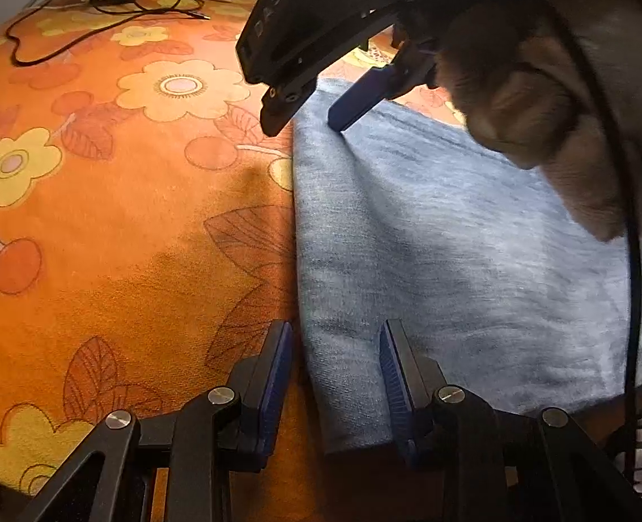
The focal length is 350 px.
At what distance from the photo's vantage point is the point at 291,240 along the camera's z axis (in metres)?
0.171

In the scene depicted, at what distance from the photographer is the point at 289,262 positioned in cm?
16.2

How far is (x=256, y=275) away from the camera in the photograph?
152 mm

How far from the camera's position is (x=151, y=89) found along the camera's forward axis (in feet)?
0.736

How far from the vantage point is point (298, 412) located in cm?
11.9

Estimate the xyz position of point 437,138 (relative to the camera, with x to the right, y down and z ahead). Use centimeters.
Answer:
(9.0, -9.4, 24.9)

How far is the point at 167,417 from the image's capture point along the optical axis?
79 mm

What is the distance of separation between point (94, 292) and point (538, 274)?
245 millimetres

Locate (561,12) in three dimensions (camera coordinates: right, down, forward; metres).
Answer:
(0.062, -0.064, 0.057)

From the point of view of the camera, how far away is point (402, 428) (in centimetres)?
8.3

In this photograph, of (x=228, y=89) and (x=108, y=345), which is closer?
(x=108, y=345)

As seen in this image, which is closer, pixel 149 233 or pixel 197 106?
pixel 149 233

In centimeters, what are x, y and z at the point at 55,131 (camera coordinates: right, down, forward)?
(-17.9, -8.1, 17.1)

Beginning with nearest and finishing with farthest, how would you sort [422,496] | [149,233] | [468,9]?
[468,9], [422,496], [149,233]

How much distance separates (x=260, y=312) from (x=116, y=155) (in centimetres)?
13.2

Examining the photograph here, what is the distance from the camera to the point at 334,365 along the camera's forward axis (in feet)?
0.411

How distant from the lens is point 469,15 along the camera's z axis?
7.9 centimetres

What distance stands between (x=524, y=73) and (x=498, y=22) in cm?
1.9

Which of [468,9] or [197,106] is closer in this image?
[468,9]

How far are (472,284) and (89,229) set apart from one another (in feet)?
0.645

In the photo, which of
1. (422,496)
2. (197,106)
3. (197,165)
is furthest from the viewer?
(197,106)

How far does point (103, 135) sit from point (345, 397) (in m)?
0.204

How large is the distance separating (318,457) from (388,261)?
9.5 cm
